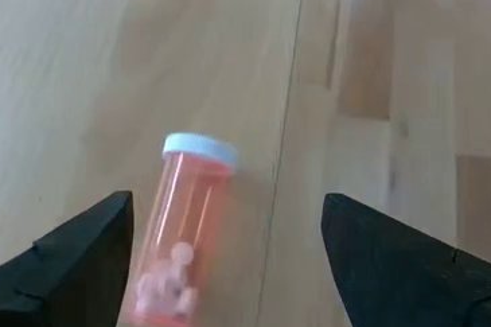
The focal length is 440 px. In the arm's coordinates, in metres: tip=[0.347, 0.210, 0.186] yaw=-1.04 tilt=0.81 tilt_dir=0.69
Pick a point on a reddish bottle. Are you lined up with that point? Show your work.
Reddish bottle: at (182, 234)
Going straight down, the gripper lands at: (250, 253)
Error right in the picture ≈ -0.025 m
Error up in the picture ≈ 0.007 m
Picture right, in the arm's axes = (cos(yaw), sin(yaw)) = (cos(-1.04), sin(-1.04)) = (0.506, -0.862)
Picture up, in the arm's axes = (-sin(yaw), cos(yaw)) = (0.862, 0.506)
Move = error right · picture right + error up · picture up = -0.025 · (0.506, -0.862) + 0.007 · (0.862, 0.506) = (-0.007, 0.025) m
Goal = tip + move = (0.347, 0.210) + (-0.007, 0.025) = (0.340, 0.235) m
Distance to move = √((-0.007)² + 0.025²) = 0.026 m
Lined up (within 0.02 m)? 0.026 ≥ 0.02, so no
